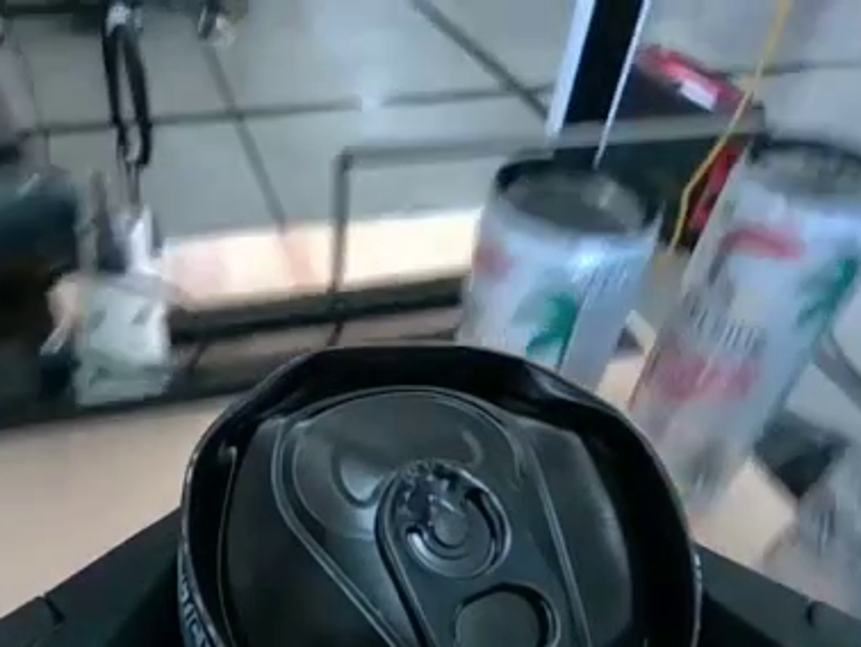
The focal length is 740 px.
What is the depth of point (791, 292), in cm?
26.1
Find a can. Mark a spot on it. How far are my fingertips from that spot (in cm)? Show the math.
Where the fingertips would meet: pixel (408, 540), depth ≈ 10.9 cm
Can: pixel (814, 203), depth ≈ 24.5 cm
Forward = object depth - fingertip depth = 24.5 - 10.9 = 13.6 cm
Right of the fingertips ≈ 15.0 cm
Down from the fingertips ≈ -8.9 cm
Distance = √(forward² + right² + down²) = √(13.6² + 15.0² + (-8.9)²) = 22.1 cm
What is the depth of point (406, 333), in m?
0.477
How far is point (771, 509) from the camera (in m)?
0.350
